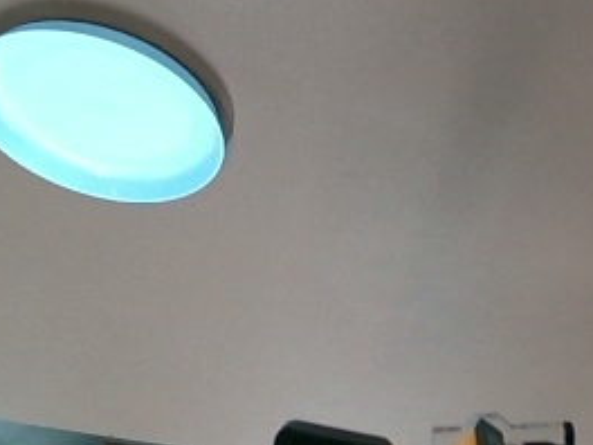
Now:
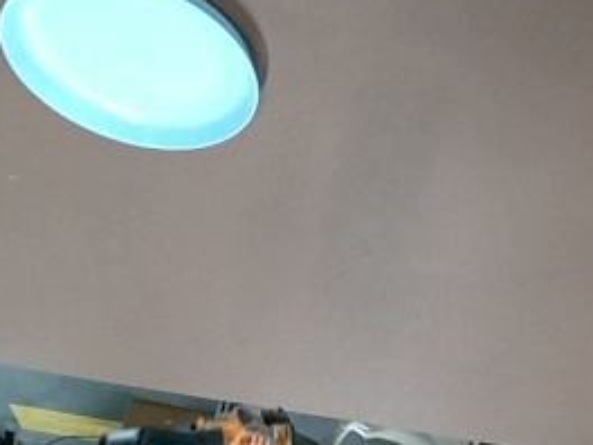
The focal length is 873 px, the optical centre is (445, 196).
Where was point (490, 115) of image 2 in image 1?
[456, 168]
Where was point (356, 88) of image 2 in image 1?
[322, 142]
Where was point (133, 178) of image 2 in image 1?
[100, 229]
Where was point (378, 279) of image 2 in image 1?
[348, 328]
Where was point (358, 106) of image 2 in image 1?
[324, 159]
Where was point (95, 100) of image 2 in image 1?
[60, 153]
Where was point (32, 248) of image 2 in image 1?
out of view
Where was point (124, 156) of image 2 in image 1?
[90, 208]
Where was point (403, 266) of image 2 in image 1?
[372, 315]
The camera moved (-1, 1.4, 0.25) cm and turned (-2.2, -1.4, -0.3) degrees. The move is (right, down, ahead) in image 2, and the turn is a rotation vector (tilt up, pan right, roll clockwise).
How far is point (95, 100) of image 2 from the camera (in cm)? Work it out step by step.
Same point in image 1: (60, 153)
Lens distortion: small
Without the rotation = (60, 153) rotated by (2.2, 1.4, 0.3) degrees = (85, 118)
Shift in y = 118 - 100 = 18 px
Pixels from centre = 118 - 196 = -78 px
Depth = (focal length * move down - pixels from centre * move ahead) / shift = (873 * 1.4 - (-78) * 0.25) / 18 = (1222.2 - (-19.5)) / 18 = 1241.7 / 18 = 69.0 cm
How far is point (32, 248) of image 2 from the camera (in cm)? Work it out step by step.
Same point in image 1: out of view, so can't triangulate
Depth: about 90.2 cm
